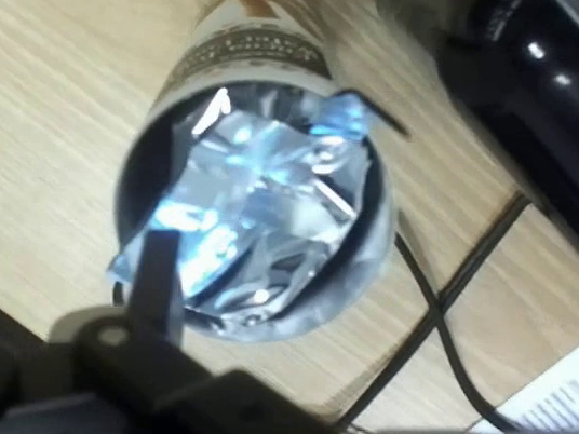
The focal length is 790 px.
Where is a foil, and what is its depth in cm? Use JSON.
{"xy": [272, 156], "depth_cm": 19.1}
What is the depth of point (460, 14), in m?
0.21
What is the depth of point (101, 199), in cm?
40.2
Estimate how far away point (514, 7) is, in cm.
19.7
